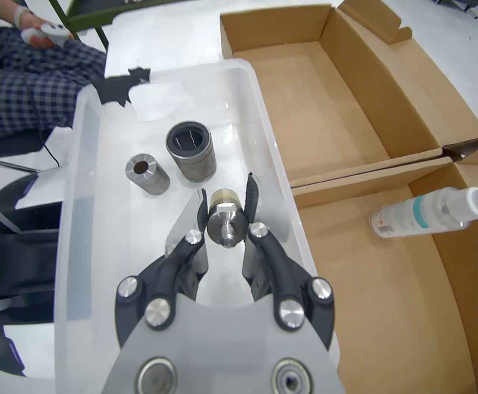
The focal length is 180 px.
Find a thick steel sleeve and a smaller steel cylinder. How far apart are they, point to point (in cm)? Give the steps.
Thick steel sleeve: at (192, 153), depth ≈ 19.1 cm
Smaller steel cylinder: at (146, 175), depth ≈ 20.7 cm
Gap in the image plane ≈ 6.0 cm
Depth gap = 20.7 - 19.1 = 1.6 cm
Distance = sqrt(gap in the image plane^2 + depth gap^2) = sqrt(6.0^2 + 1.6^2) = 6.2 cm
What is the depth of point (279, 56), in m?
0.333
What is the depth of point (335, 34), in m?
0.304
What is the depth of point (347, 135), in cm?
27.3
